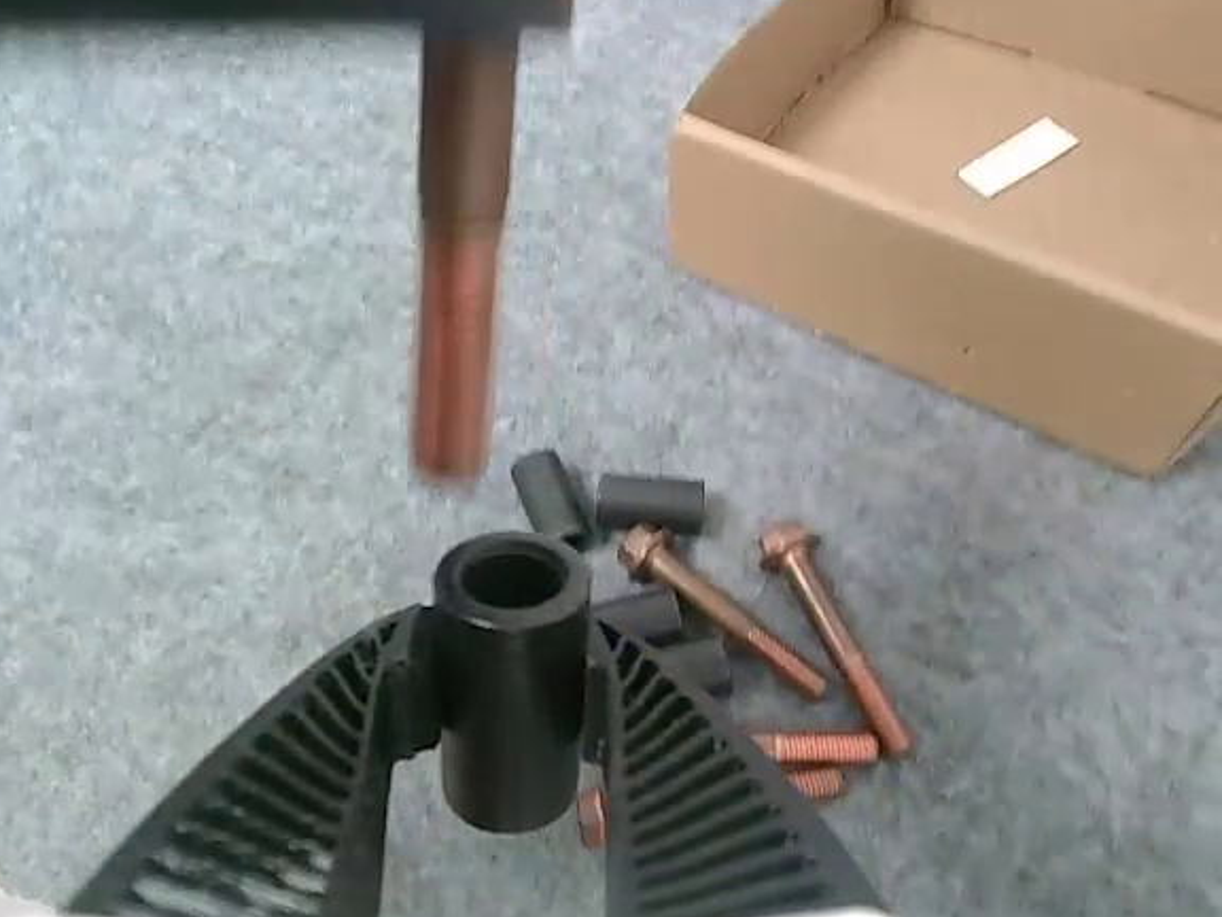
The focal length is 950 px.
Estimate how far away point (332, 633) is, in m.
0.31
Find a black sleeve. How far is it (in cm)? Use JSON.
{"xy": [505, 676], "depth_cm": 11.9}
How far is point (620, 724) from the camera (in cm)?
10.9
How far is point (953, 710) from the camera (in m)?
0.28
